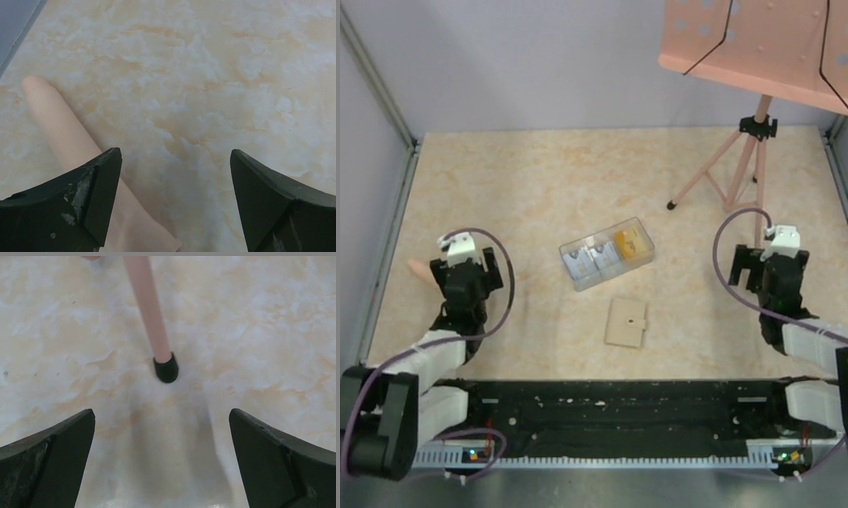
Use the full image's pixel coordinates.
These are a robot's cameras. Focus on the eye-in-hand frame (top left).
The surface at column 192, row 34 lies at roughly 25 centimeters from the camera.
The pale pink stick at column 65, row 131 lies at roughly 19 centimeters from the camera.
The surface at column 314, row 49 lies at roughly 23 centimeters from the camera.
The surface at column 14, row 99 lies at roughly 24 centimeters from the camera.
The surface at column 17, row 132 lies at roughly 23 centimeters from the camera.
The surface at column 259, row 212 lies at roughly 10 centimeters from the camera.
